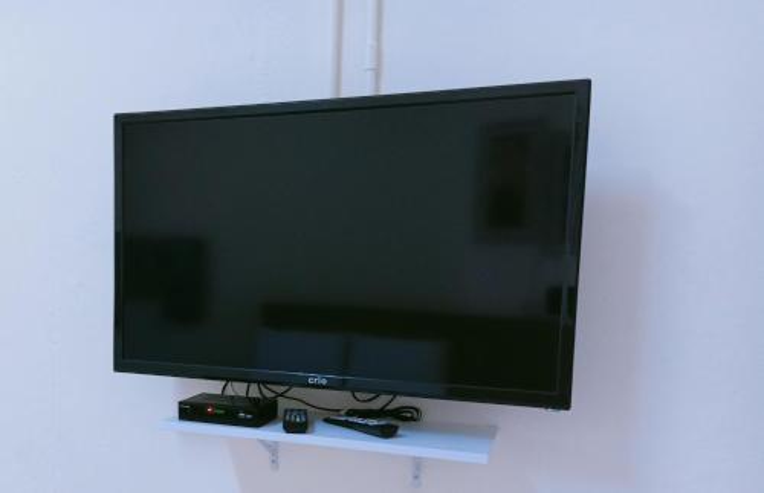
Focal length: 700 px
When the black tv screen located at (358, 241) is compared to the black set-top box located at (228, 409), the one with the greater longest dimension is the black tv screen.
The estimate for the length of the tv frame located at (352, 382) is 69.7 cm.
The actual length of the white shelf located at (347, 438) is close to 51.0 cm.
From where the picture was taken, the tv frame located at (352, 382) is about 110.7 cm away.
